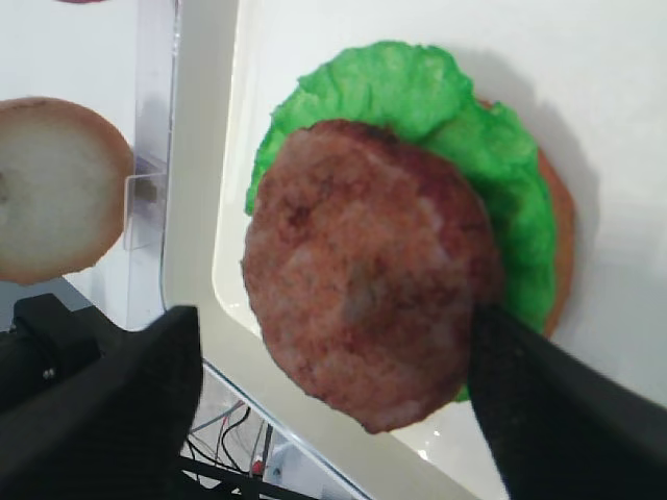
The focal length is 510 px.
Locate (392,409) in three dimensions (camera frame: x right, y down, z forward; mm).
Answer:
(16, 50, 145)

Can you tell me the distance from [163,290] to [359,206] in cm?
15.9

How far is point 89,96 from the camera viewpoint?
0.325 m

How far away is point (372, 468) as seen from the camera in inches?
7.94

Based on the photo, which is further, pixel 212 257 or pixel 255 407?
pixel 212 257

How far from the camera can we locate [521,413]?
94mm

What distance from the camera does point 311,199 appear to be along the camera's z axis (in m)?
0.154

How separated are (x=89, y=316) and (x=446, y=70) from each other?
39.6cm

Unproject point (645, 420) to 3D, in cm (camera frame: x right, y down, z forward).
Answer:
(4.3, 2.6, 7.1)

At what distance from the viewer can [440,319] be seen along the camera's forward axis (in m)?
0.130

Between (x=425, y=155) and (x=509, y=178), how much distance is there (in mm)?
23

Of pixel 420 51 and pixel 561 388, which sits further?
pixel 420 51

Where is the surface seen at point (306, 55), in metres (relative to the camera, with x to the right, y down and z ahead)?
(-0.012, -0.072, 0.205)

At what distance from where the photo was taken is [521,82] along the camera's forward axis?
0.152 metres

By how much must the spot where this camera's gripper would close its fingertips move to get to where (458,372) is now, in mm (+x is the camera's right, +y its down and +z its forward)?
(32, 11, 10)

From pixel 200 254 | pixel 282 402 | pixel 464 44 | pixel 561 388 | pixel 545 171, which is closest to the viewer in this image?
pixel 561 388

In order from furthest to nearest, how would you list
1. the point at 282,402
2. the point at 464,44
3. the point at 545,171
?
the point at 282,402, the point at 464,44, the point at 545,171

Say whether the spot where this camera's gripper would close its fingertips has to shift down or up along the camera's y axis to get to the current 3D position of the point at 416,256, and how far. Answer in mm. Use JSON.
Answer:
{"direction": "up", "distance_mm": 19}

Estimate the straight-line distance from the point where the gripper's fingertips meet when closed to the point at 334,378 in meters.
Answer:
0.037

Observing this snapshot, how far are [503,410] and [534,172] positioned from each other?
0.062m

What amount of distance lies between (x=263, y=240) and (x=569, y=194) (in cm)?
9.6

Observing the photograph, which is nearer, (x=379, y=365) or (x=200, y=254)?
(x=379, y=365)

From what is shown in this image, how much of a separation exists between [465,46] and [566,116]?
0.039m

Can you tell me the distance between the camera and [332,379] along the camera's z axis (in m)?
0.154

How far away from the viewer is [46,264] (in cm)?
26.6

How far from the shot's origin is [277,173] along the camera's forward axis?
16.3cm

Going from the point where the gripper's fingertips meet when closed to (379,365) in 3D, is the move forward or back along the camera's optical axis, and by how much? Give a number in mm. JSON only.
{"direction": "forward", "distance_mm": 20}
